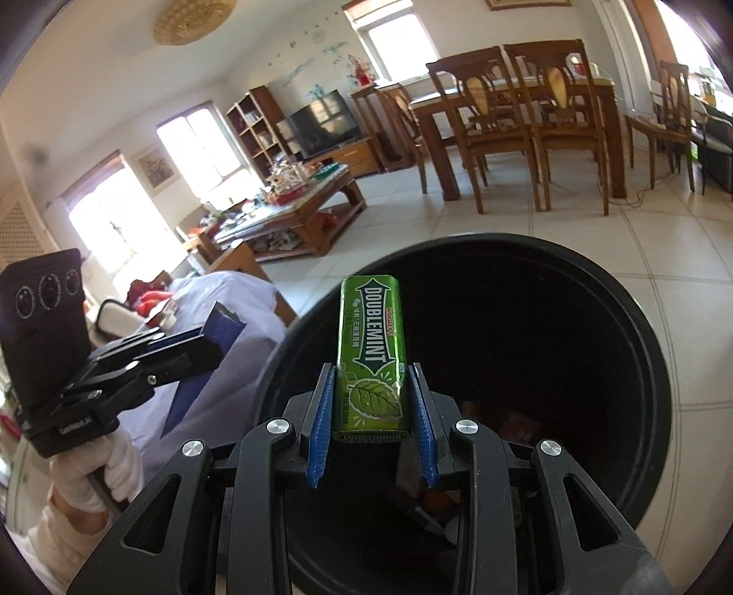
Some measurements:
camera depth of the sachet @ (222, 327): 7 in
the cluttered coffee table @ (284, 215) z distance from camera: 76 in
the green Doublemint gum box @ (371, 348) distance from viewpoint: 5 in
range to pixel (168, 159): 113 in
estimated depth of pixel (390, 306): 5 in
